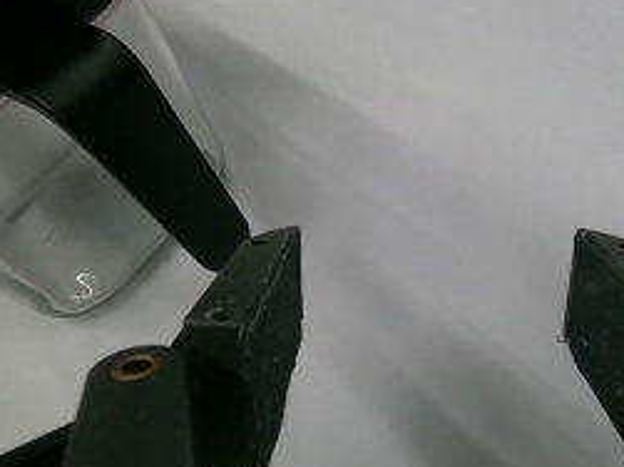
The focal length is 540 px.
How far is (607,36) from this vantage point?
17.4cm

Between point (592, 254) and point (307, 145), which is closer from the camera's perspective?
point (592, 254)

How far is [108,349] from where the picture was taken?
0.500 feet

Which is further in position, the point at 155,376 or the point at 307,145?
the point at 307,145

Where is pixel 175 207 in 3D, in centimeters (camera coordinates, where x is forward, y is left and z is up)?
(12.1, 2.9, 0.6)

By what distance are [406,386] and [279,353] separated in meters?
0.053

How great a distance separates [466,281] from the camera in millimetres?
136

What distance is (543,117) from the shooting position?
6.30 inches

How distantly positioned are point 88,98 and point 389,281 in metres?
0.082

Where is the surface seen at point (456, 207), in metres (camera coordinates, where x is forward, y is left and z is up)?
(0.150, -0.041, 0.007)

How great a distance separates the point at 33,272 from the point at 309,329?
0.229 ft

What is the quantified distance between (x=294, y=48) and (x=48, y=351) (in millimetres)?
132

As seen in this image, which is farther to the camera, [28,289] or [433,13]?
[433,13]

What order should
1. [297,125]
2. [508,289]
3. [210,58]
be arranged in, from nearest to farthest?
1. [508,289]
2. [297,125]
3. [210,58]

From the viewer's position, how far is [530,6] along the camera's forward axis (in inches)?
7.55

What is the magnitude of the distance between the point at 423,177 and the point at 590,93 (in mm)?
62

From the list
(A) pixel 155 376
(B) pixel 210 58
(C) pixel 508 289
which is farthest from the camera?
(B) pixel 210 58

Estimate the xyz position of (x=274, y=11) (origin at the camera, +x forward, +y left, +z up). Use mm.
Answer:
(226, 15, 92)

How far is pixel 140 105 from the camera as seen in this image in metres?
0.107

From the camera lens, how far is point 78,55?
10.1 cm

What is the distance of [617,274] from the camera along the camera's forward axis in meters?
0.075

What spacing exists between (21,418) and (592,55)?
19.9cm

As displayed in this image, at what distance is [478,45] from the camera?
0.186 m
